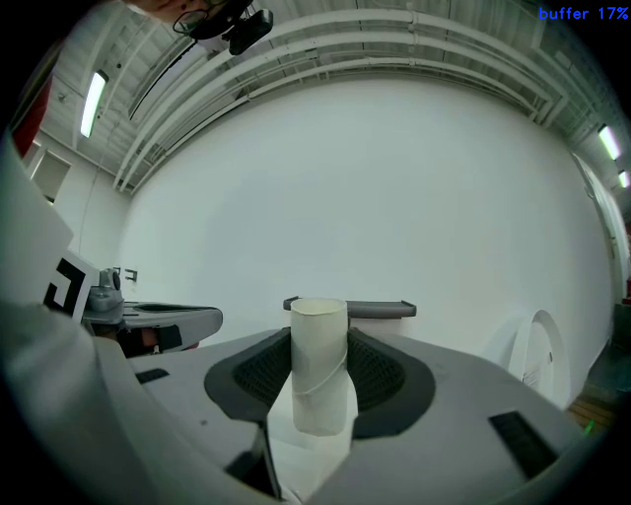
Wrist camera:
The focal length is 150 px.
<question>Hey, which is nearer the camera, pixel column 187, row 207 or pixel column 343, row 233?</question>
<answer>pixel column 343, row 233</answer>
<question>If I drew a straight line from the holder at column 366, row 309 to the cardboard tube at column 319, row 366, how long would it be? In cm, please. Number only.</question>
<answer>23.1</answer>
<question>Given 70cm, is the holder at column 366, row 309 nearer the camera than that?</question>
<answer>Yes.</answer>
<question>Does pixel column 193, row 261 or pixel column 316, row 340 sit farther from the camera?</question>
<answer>pixel column 193, row 261</answer>
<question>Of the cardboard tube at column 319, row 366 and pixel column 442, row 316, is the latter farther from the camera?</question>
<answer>Yes.</answer>
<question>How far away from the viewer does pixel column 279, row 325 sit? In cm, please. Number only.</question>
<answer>42.3</answer>
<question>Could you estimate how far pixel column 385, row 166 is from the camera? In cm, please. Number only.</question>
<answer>47.5</answer>
